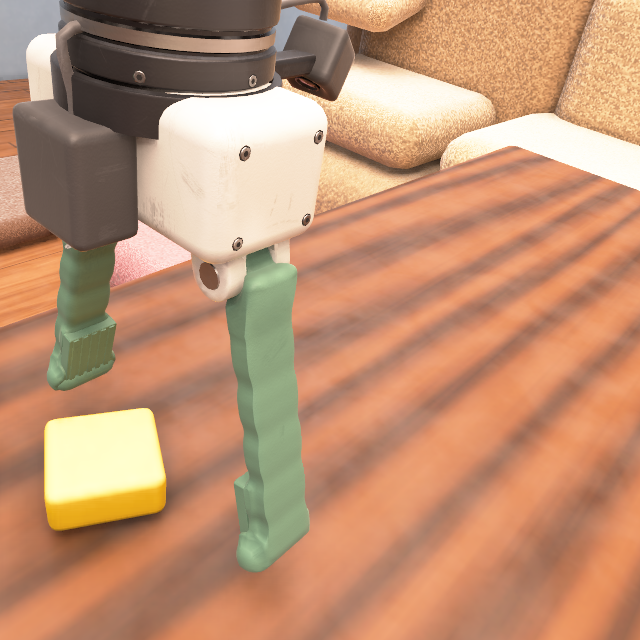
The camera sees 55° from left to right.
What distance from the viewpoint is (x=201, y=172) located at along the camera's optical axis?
163 millimetres

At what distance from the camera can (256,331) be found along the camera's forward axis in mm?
200

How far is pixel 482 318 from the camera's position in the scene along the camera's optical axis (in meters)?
0.47

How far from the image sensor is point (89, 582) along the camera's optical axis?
0.824 feet

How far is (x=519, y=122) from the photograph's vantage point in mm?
1864

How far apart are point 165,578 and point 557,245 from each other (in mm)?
490

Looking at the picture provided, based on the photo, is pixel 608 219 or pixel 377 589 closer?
pixel 377 589

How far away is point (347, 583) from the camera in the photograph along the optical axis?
0.27 meters

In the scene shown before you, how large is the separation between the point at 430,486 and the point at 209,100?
231mm

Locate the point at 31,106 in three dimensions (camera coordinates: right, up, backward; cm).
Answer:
(-8.2, 6.0, -17.4)

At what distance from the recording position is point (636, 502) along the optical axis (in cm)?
33.4

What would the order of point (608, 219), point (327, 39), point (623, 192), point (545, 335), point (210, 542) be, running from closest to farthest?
point (327, 39)
point (210, 542)
point (545, 335)
point (608, 219)
point (623, 192)

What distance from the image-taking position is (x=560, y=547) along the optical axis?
301 millimetres

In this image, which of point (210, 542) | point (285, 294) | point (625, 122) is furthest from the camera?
point (625, 122)

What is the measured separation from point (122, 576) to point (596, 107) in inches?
79.87

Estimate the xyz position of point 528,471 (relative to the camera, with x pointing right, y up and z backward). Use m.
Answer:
(0.116, -0.084, -0.341)

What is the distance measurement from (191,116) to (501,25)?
6.978ft

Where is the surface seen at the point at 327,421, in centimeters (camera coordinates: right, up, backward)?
(0.4, -5.8, -35.0)

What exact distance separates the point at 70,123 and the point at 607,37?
2029 millimetres

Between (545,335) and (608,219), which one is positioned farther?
(608,219)

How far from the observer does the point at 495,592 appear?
0.903 ft

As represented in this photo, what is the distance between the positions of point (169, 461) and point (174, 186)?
17.8cm

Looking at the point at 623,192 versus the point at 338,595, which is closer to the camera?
the point at 338,595
